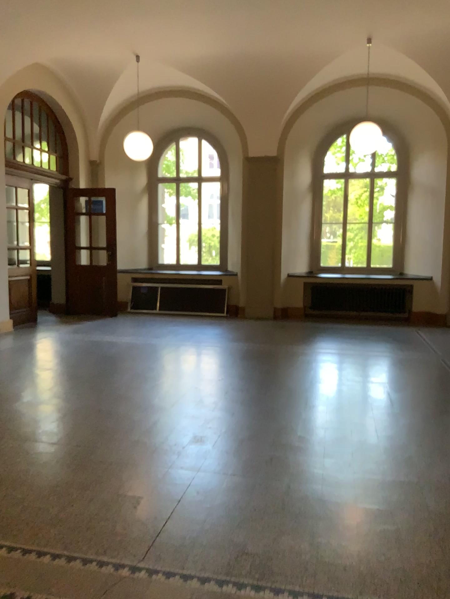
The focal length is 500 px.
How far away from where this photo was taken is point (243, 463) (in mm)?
3430

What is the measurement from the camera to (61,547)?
2.46 meters

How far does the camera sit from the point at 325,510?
283 cm

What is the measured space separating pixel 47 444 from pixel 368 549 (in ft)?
7.73

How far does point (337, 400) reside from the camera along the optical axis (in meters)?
4.85

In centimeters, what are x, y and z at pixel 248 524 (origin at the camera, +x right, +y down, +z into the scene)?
(13, 123, 267)

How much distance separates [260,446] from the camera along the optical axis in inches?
146

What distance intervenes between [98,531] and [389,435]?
7.82 feet

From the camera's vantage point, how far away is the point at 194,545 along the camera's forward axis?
247cm

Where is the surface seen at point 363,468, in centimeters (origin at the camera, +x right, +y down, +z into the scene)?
(94, 118, 339)

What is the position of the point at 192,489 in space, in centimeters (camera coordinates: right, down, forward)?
(-19, 119, 306)

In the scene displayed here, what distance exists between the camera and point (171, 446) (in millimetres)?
3699

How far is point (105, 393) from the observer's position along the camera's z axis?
4.99m

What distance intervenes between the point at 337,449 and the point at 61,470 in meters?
1.94

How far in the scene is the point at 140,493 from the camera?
299cm
